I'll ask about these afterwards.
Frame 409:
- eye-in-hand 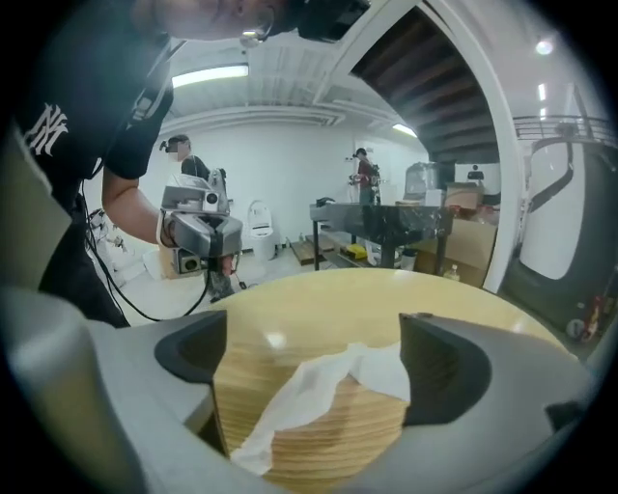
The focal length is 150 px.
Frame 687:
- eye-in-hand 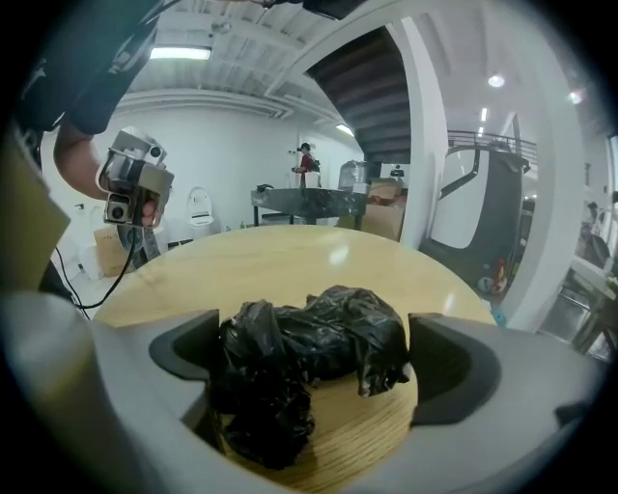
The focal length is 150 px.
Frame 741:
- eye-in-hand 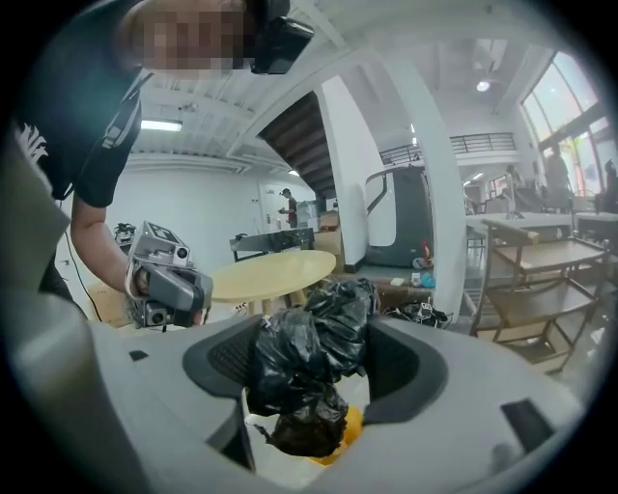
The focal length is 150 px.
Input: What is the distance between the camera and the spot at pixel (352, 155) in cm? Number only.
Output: 168
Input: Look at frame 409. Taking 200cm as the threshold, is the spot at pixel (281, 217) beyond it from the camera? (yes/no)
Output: yes
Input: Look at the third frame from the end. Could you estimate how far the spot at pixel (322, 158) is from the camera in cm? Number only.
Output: 276
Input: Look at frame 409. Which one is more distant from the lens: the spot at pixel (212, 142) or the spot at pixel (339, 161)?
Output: spot at pixel (339, 161)
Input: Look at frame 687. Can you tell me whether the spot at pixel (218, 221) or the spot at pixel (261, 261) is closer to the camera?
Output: spot at pixel (261, 261)
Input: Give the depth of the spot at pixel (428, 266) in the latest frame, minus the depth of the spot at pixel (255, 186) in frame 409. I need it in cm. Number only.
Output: -138
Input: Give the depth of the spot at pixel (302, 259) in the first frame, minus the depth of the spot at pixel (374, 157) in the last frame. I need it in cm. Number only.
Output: -73
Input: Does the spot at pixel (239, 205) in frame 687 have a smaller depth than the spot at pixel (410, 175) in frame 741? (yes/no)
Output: no
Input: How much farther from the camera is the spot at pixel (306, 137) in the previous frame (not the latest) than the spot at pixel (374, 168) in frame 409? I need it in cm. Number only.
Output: 79
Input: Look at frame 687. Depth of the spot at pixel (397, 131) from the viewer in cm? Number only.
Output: 175
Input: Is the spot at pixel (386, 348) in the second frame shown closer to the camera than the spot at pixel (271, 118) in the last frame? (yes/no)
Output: yes
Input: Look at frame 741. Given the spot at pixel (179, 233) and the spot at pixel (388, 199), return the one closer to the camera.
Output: spot at pixel (388, 199)
